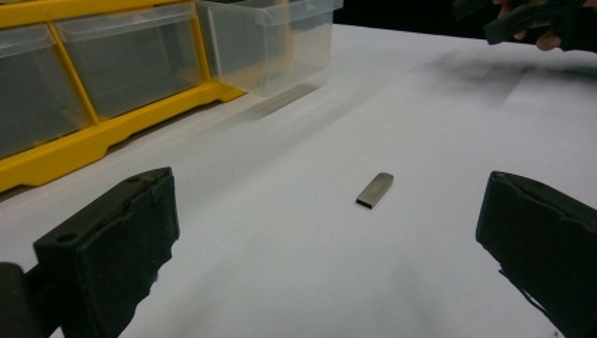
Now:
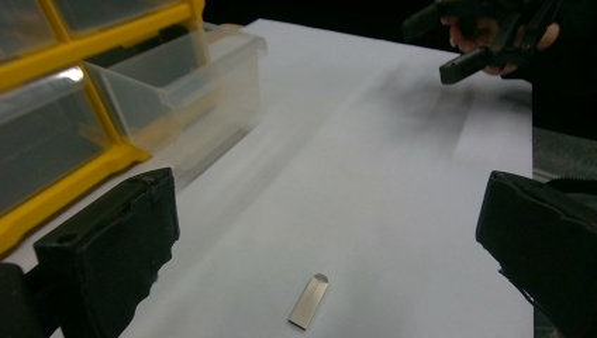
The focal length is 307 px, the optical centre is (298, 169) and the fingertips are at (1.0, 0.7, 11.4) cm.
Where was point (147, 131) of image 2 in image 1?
[236, 76]
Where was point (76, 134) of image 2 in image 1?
[174, 76]
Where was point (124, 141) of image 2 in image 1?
[213, 79]
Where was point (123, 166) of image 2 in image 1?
[208, 102]
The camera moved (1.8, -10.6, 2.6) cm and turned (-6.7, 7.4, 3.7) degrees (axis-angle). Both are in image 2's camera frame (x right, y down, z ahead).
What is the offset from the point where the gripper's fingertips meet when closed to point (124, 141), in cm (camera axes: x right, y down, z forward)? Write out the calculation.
Match in image 1: (213, 79)
Lens distortion: small
With the camera's turn undone = (213, 79) rotated by (6.7, -7.4, -3.7) degrees = (156, 41)
Shift in y = 41 - 141 = -100 px
Pixels from centre = 41 - 169 = -128 px
Depth = (focal length · move down - pixels from centre · move ahead) / shift = (307 · (-10.6) - (-128) · 2.6) / (-100) = (-3254.2 - (-332.8)) / (-100) = -2921.4 / (-100) = 29.2 cm
Right of the camera ≈ -16.7 cm
Down from the camera ≈ -2.7 cm
Offset = (right, down, depth) - fingertips = (-16.7, -2.7, 29.2) - (1.0, 0.7, 11.4) = (-17.7, -3.4, 17.8) cm
Would the fingertips close on that exact spot? no
